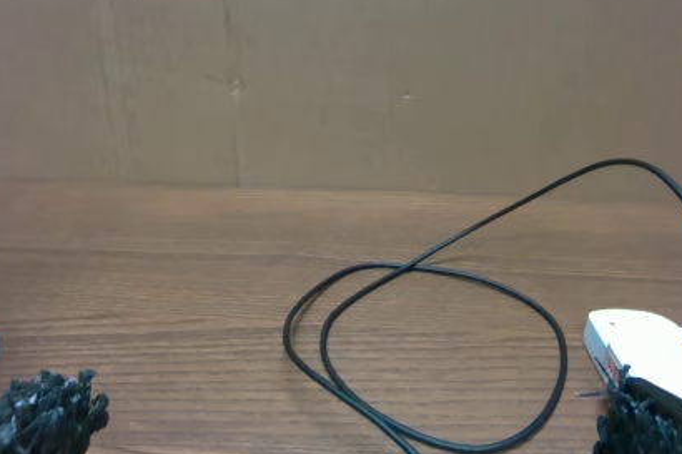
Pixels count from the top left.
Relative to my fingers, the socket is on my right.
